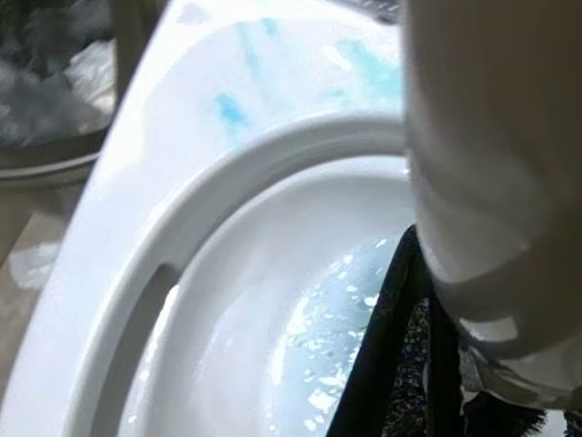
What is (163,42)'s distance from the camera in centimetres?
47.6

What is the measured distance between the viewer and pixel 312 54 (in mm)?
453

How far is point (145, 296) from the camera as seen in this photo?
0.468 metres

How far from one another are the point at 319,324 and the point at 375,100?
199 millimetres

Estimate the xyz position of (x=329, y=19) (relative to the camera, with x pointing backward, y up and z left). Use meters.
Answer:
(-0.457, 0.119, -0.025)

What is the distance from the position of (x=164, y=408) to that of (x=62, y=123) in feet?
0.940

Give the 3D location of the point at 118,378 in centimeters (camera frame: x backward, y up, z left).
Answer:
(-46.5, -9.6, 10.1)

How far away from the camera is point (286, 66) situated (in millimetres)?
455

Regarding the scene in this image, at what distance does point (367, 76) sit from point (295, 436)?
0.887 feet

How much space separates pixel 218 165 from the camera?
0.450 meters

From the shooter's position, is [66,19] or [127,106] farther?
[66,19]

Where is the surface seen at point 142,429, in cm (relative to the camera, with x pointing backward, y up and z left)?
(-49.1, -13.5, 9.3)

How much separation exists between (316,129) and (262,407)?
0.713ft

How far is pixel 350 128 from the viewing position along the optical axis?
45.3 centimetres

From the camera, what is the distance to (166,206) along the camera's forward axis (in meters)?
0.450

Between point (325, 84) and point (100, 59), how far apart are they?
14.33 inches

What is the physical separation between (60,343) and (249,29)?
0.212m

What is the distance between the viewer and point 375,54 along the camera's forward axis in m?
0.443

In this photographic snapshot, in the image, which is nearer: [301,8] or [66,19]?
[301,8]

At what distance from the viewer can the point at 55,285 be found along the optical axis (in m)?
0.452
